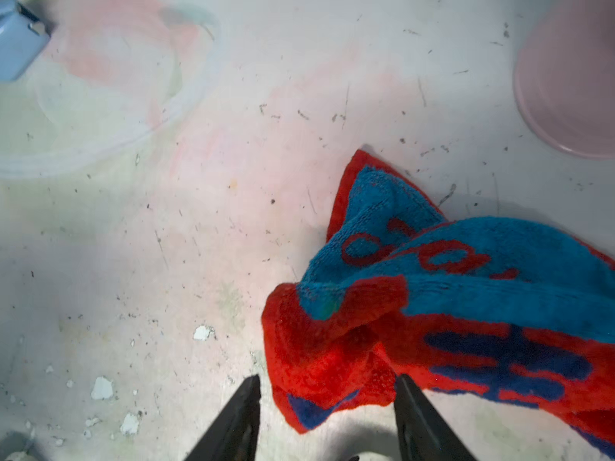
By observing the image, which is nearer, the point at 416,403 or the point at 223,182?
the point at 416,403

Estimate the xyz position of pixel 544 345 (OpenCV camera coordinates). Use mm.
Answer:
(104, 47, 106)

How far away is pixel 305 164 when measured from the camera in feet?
0.60

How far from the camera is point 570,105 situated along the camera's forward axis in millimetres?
144

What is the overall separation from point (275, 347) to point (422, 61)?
0.610 feet

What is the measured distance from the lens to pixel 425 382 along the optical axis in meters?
0.12

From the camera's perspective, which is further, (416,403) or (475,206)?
(475,206)

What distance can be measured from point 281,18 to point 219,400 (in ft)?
0.87

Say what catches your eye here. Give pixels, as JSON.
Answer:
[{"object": "cloth", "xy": [467, 304]}]

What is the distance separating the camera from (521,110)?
0.503ft

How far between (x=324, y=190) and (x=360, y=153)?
0.108ft

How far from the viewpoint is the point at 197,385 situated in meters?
0.20

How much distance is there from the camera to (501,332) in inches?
4.29

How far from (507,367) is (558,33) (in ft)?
0.60

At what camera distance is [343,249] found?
0.499 ft

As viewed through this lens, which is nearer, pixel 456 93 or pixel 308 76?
pixel 456 93

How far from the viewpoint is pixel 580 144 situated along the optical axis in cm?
14.1

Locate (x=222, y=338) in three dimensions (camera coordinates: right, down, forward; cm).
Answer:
(-6.2, 7.4, 19.2)
